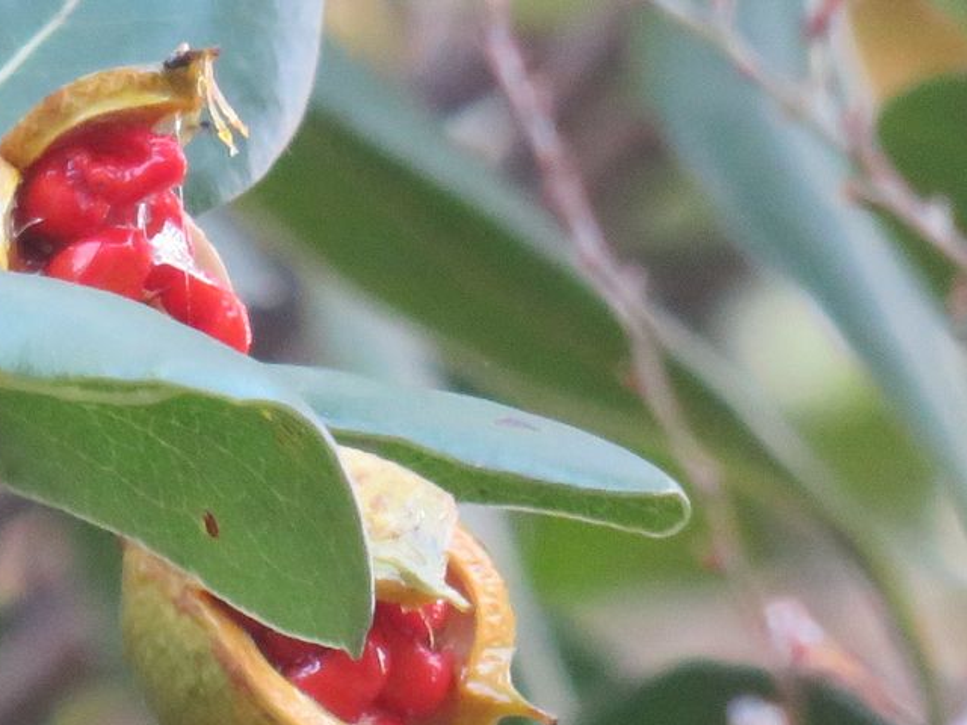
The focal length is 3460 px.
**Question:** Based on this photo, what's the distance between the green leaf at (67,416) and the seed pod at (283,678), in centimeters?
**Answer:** Just about 1.6 centimeters.

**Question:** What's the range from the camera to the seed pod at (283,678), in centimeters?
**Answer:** I'd say 14.1 centimeters.

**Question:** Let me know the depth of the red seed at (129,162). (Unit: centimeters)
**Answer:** The depth is 14.6 centimeters.

